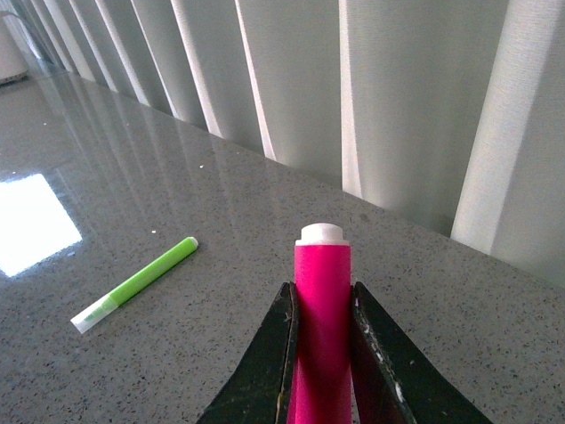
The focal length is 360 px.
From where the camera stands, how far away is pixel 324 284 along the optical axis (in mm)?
87

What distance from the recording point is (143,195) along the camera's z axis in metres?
0.49

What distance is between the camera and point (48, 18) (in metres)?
1.04

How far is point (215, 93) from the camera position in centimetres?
54.5

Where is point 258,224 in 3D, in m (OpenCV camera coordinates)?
(-0.027, 0.014, 0.404)

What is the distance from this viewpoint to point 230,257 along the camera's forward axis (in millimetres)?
364

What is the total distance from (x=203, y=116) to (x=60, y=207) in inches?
11.49

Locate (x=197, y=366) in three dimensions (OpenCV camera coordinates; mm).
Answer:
(-65, 119, 272)

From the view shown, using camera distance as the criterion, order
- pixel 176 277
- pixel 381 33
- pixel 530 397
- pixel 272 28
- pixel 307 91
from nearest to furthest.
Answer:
pixel 530 397 < pixel 381 33 < pixel 176 277 < pixel 272 28 < pixel 307 91

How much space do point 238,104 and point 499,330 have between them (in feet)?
1.45

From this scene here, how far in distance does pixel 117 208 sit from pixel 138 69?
1.299 ft

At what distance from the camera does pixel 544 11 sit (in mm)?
193

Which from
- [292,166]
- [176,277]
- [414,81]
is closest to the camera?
[414,81]

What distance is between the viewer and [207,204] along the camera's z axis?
450 mm

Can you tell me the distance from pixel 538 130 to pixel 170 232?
359 millimetres

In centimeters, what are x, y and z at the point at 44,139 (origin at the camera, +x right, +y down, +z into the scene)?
(-51.1, -15.6, 75.5)

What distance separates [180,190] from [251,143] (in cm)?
15.2

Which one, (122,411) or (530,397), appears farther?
(122,411)

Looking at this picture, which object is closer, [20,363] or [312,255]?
[312,255]

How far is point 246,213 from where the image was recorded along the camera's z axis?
423mm

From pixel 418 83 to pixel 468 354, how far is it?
22.9 centimetres

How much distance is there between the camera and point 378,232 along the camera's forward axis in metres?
0.37
